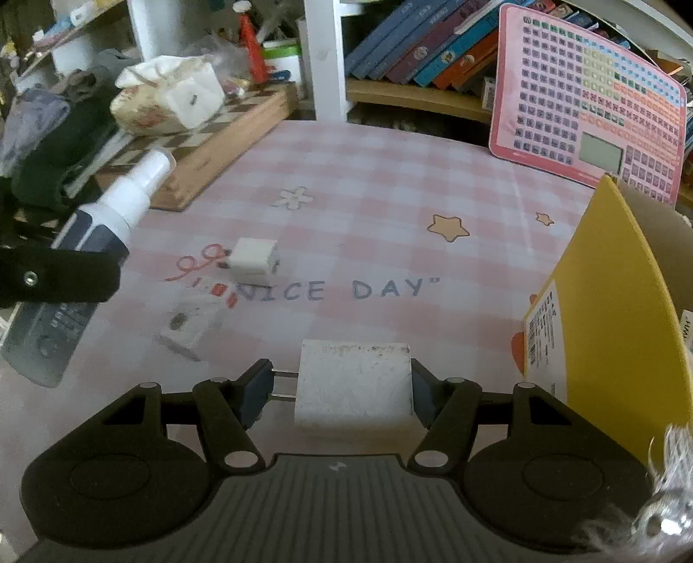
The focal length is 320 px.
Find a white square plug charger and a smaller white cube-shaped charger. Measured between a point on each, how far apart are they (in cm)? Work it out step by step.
White square plug charger: pixel (354, 388), depth ≈ 12.3 cm
Smaller white cube-shaped charger: pixel (254, 259), depth ≈ 20.7 cm
Difference in the image plane ≈ 8.4 cm
Depth difference = 20.7 - 12.3 = 8.4 cm
Distance = √(difference in the image plane² + depth difference²) = √(8.4² + 8.4²) = 11.9 cm
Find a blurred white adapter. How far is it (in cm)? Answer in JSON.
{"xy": [191, 325], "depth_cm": 19.0}
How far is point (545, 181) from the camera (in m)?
0.31
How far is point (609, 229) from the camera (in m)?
0.10
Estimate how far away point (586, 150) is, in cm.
28.5
